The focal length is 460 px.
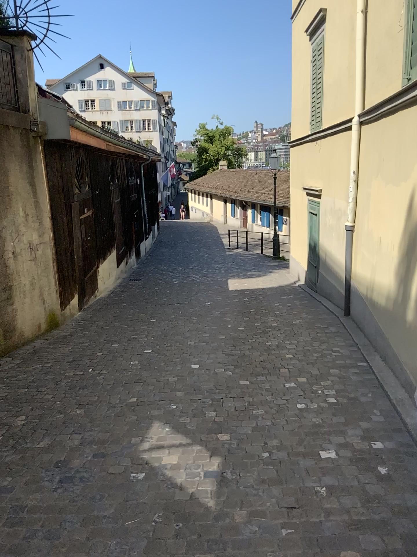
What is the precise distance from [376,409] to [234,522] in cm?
171

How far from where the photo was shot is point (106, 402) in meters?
4.03

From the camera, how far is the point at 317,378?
4.31 meters

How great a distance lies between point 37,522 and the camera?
7.85ft

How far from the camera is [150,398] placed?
160 inches

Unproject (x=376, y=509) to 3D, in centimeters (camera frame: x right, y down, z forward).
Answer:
(84, 117, 234)

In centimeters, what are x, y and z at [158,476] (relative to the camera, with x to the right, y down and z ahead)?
(-30, 118, 275)

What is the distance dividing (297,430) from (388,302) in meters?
1.87

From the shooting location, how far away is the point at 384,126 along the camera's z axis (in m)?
4.58

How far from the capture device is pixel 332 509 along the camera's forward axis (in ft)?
7.71

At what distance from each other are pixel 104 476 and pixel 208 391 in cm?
152

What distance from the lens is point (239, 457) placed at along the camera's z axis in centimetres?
293

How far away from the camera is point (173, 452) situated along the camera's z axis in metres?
3.03

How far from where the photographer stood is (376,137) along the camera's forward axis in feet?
16.0

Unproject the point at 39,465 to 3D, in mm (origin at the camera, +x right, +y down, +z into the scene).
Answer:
(-1099, 1217, 2992)

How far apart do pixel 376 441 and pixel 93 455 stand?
6.10ft
